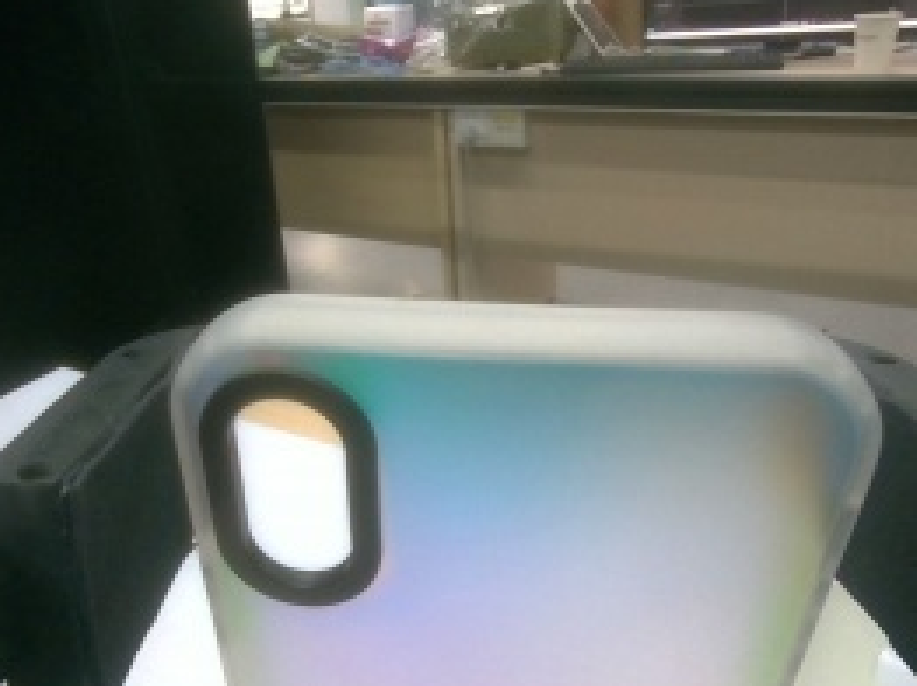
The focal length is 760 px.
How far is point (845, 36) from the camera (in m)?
1.570
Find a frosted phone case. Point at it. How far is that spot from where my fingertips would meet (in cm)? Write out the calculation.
Where the fingertips would meet: pixel (487, 364), depth ≈ 11.2 cm
Frosted phone case: pixel (610, 463), depth ≈ 7.4 cm
Forward = object depth - fingertip depth = 7.4 - 11.2 = -3.8 cm
Right of the fingertips ≈ 0.9 cm
Down from the fingertips ≈ 0.7 cm
Distance = sqrt(forward^2 + right^2 + down^2) = sqrt((-3.8)^2 + 0.9^2 + 0.7^2) = 4.0 cm
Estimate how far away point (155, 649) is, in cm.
36.0
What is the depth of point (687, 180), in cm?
153.6
